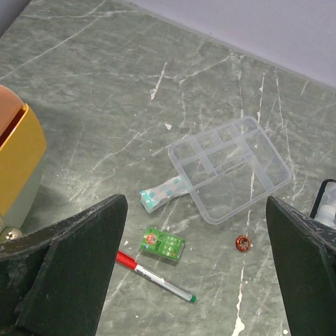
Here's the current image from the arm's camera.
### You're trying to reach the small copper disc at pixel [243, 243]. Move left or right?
right

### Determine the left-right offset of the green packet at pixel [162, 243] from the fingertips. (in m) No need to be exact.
left by 0.07m

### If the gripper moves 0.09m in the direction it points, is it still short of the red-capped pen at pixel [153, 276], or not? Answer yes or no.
no

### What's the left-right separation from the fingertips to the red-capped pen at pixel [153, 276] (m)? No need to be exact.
left by 0.08m

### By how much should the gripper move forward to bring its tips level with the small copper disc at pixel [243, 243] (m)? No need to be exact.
0.12m

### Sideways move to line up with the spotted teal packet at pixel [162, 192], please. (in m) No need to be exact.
left by 0.07m

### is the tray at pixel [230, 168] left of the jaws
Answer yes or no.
no

